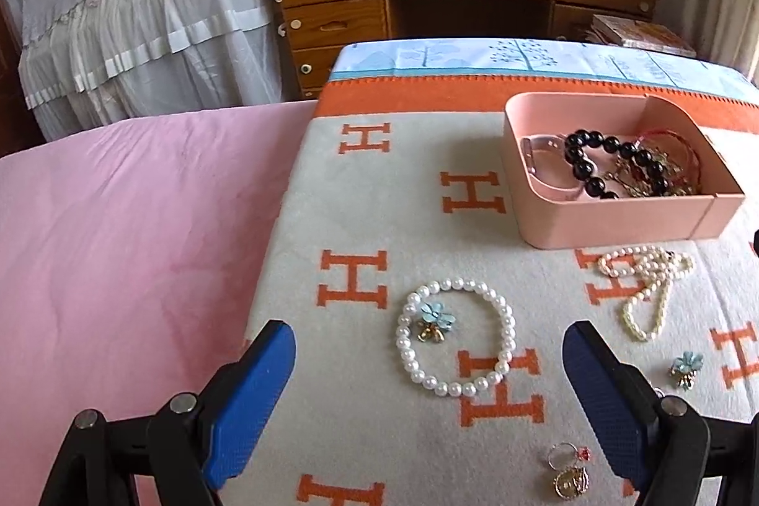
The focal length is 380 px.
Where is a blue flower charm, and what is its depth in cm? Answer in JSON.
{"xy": [434, 320], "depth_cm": 21.2}
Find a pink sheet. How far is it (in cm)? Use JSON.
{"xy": [97, 270], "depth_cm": 40.9}
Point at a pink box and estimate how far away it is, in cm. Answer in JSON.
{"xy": [552, 222], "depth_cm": 23.0}
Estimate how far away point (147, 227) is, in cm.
45.7
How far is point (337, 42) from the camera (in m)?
1.102
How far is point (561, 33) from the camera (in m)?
1.013
